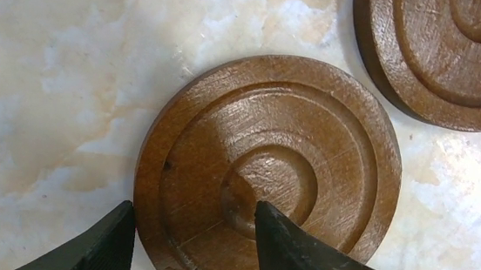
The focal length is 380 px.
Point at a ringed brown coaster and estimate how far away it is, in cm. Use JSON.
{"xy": [272, 132], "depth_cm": 14.4}
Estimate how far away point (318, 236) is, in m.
0.157
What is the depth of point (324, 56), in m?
0.148
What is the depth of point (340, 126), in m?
0.146
